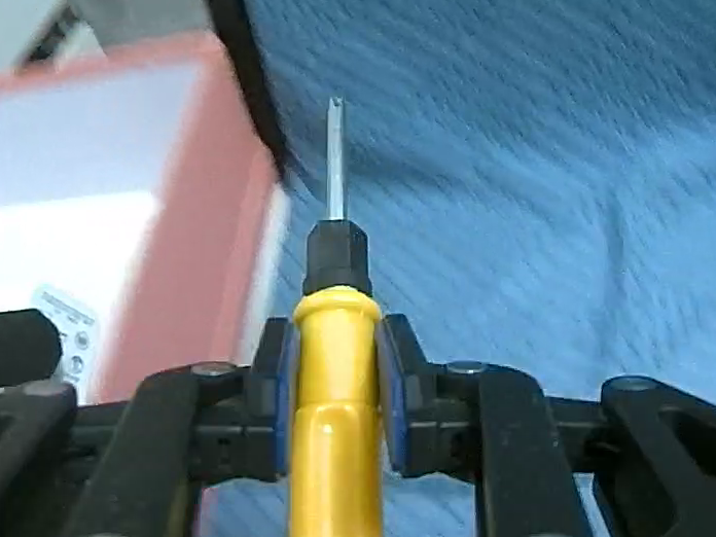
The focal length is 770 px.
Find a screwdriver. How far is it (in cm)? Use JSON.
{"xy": [336, 387], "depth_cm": 12.4}
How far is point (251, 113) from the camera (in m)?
0.475
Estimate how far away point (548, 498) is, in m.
0.065
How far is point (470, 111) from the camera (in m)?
0.458
